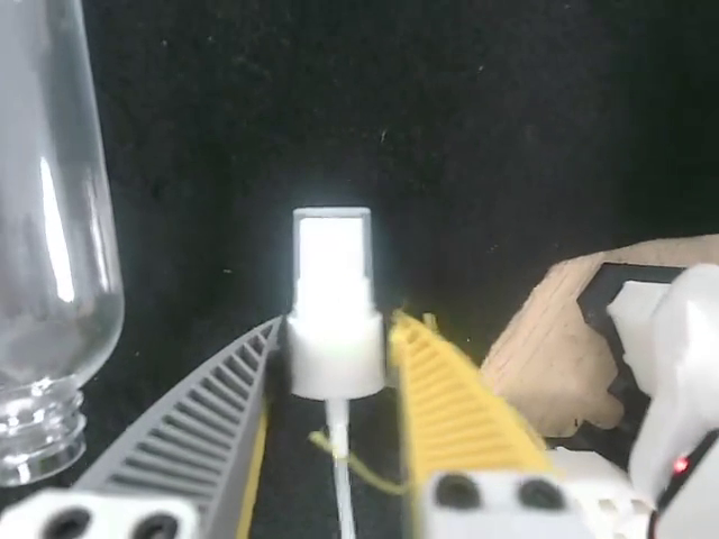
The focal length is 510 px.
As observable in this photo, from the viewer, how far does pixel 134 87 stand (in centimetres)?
13.3

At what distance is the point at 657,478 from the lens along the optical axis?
0.393ft

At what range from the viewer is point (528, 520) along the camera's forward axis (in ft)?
0.238

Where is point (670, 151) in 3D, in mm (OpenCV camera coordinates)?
(89, -31, 142)

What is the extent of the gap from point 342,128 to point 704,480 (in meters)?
0.116

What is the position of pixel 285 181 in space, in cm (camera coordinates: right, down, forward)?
(-1.6, -2.2, 13.6)

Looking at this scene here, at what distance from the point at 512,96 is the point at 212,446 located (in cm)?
11.4

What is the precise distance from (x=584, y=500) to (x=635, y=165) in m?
0.090

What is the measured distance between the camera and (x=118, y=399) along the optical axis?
13.8 centimetres

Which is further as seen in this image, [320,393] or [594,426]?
[594,426]

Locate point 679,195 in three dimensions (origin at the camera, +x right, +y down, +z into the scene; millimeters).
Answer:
(92, -19, 143)

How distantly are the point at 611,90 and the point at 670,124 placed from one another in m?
0.019

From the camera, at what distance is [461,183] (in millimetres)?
140

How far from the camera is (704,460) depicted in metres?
0.110

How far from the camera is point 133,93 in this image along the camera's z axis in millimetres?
133

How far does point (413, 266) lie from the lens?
141 millimetres

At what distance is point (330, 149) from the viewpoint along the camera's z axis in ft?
0.448

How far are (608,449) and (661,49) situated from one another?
0.112 metres

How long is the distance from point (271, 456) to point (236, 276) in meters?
0.052
